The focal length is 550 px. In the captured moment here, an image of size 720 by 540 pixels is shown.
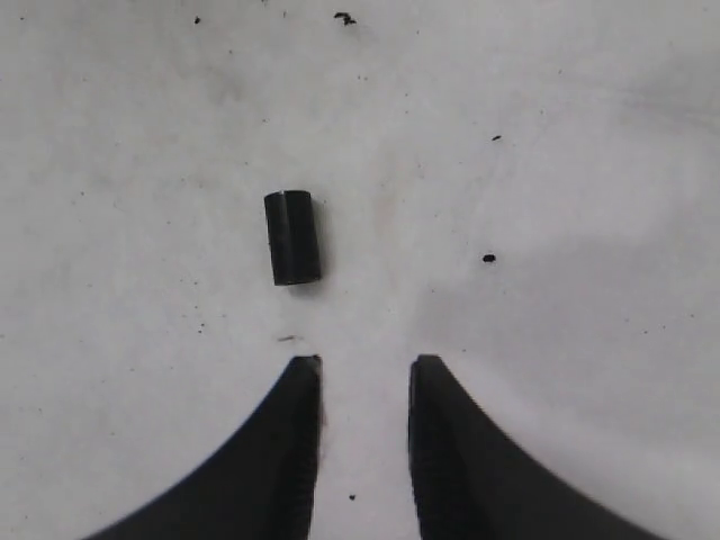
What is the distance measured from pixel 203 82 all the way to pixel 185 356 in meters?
0.112

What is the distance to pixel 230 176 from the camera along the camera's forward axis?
0.224 meters

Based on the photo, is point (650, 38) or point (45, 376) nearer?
point (650, 38)

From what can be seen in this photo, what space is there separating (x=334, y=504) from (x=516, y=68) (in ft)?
0.582

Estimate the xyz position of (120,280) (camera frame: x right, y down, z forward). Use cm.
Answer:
(-10.0, 1.4, 22.8)

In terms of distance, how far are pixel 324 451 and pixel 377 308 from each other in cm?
5.8

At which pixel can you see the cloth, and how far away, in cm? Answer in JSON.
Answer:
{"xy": [541, 170], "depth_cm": 20.5}

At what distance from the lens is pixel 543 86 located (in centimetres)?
20.7

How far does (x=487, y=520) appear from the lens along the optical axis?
6.3 cm

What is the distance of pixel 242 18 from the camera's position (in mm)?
227

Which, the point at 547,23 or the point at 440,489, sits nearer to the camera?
the point at 440,489

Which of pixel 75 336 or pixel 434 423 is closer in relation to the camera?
pixel 434 423

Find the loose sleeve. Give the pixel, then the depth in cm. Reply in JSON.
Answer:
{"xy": [291, 237], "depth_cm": 20.4}

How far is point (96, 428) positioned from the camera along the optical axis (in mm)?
226

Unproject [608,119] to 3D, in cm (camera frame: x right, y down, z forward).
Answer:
(8.8, -4.6, 20.2)

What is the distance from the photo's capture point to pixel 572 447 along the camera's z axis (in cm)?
19.6

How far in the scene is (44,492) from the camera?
0.227 meters

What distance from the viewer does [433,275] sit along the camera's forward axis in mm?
208

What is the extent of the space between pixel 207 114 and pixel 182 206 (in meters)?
0.039
